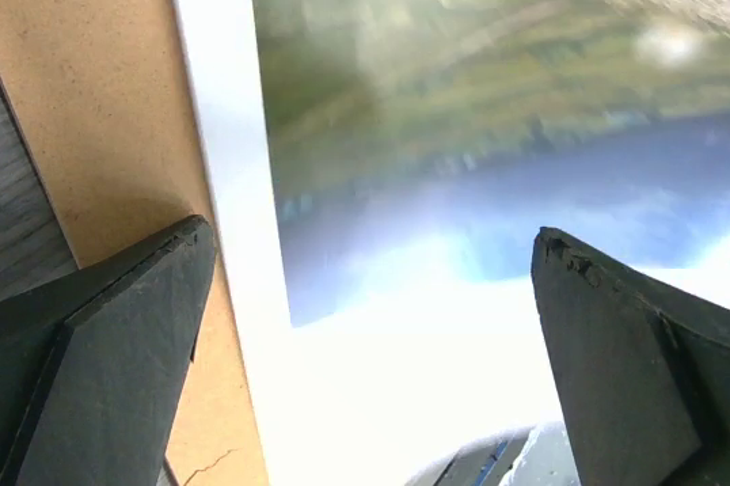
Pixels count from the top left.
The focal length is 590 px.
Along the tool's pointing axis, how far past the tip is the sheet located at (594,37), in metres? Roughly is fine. 0.07 metres
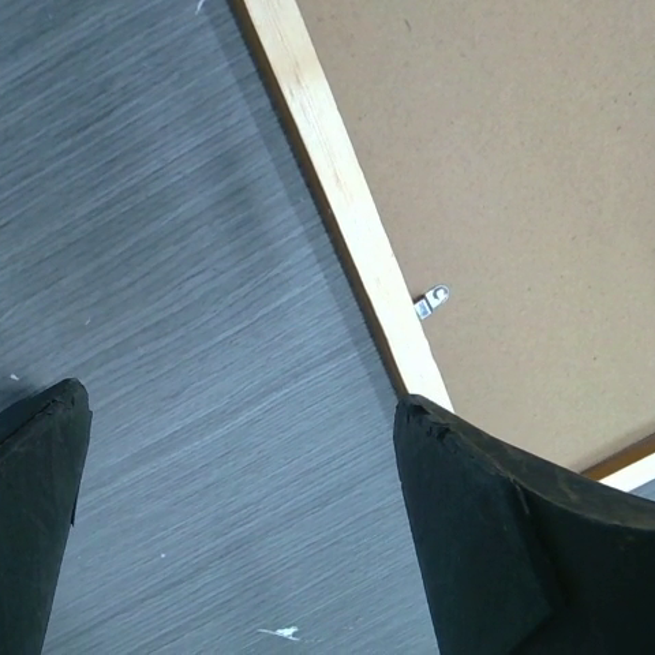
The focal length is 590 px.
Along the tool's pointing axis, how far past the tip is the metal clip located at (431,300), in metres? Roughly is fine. 0.08 metres
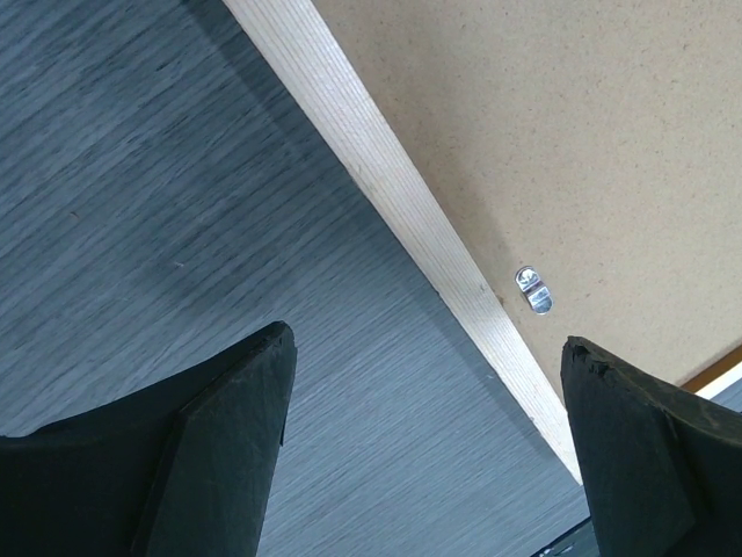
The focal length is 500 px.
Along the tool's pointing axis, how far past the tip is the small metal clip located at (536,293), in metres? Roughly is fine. 0.04 metres
